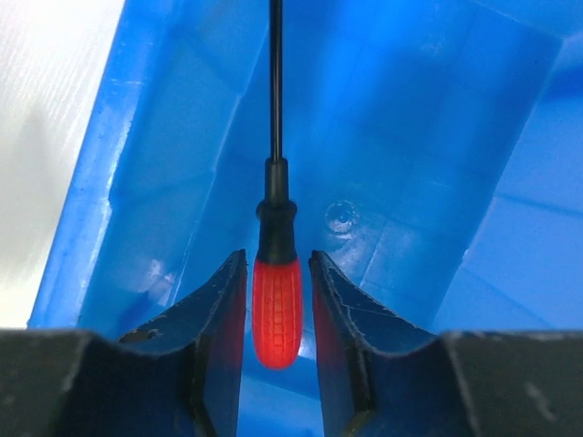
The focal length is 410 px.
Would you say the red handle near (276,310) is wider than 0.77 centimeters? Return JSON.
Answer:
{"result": true}
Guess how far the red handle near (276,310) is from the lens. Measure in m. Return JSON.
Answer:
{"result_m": 0.142}
